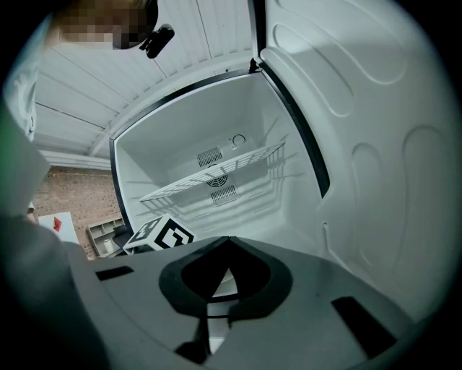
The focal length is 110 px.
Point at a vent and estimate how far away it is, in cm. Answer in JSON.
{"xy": [211, 156], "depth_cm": 38.5}
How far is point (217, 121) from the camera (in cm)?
28.9
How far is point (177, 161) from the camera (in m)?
0.38
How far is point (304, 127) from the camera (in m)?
0.13
